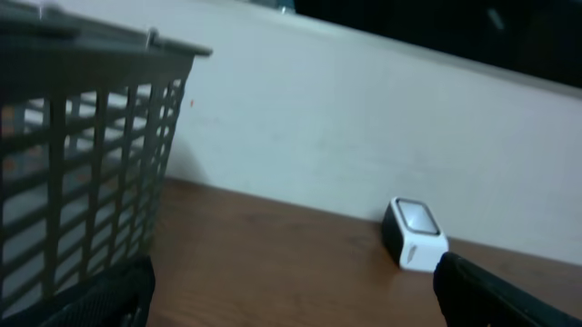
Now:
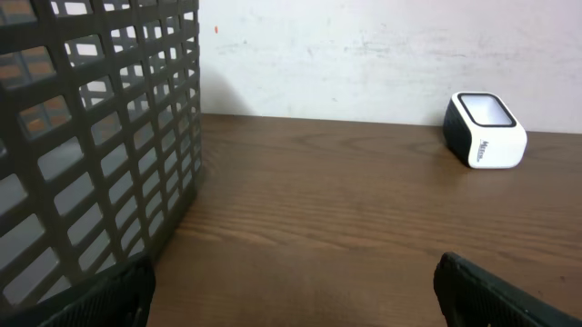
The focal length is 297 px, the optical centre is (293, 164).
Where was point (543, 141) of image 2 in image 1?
[463, 248]
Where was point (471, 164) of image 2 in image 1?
[402, 265]
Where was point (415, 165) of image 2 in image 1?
[353, 259]
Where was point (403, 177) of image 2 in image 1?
[341, 270]
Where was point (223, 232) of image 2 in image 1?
[155, 312]
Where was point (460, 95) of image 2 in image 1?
[398, 200]
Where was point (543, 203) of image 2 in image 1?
hidden
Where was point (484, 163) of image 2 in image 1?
[412, 265]
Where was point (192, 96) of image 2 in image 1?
[156, 171]
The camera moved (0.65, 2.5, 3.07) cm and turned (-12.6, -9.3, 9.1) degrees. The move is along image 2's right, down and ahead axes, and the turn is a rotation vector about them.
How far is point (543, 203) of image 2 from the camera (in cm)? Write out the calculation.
Match in image 1: hidden, so can't triangulate
Depth ≈ 39.0 cm
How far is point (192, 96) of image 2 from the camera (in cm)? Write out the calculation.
Match in image 1: (156, 171)
Lens distortion: small
Without the rotation = (156, 171) rotated by (12.6, 9.3, -9.1) degrees = (207, 124)
Disparity in y = 124 − 96 = 28 px
Pixels from centre = 124 − 164 = -40 px
Depth = (focal length × move down − pixels from centre × move ahead) ÷ disparity = (297 × 2.5 − (-40) × 3.07) ÷ 28 = (742.5 − (-122.8)) ÷ 28 = 865.3 ÷ 28 = 30.9 cm
